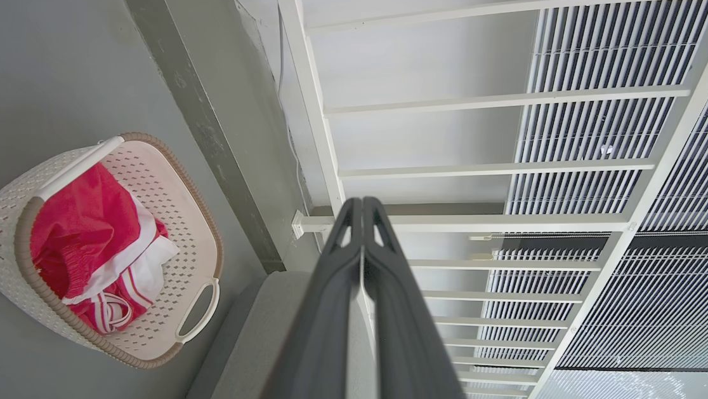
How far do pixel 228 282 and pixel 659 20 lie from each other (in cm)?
112.0

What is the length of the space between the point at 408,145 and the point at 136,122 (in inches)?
30.40

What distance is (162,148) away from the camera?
403mm

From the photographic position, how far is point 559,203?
0.906m

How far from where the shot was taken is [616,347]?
4.497ft

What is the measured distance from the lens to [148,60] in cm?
54.2

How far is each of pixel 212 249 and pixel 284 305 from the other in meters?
0.233

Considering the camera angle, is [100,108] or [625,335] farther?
[625,335]

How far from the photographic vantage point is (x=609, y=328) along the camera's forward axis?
4.230ft

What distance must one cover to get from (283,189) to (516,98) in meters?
0.659

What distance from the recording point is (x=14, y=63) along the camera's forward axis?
0.344 meters

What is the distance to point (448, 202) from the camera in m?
1.162

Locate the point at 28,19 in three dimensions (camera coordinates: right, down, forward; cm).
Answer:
(-41.8, -23.0, 35.6)

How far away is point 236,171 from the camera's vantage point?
712mm

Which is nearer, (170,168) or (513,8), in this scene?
(170,168)

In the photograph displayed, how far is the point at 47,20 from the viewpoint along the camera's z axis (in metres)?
0.378

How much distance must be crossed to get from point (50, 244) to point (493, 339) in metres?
1.495

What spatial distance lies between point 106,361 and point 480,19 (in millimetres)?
1047

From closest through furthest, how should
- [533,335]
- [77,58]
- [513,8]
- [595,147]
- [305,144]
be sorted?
[77,58] < [513,8] < [595,147] < [305,144] < [533,335]

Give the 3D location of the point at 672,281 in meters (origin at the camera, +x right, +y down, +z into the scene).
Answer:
(1.154, 0.300, 1.080)

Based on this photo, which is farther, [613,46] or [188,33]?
[613,46]

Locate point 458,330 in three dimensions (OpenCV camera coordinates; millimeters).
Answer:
(462, 573, 1370)

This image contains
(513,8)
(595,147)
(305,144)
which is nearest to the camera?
(513,8)
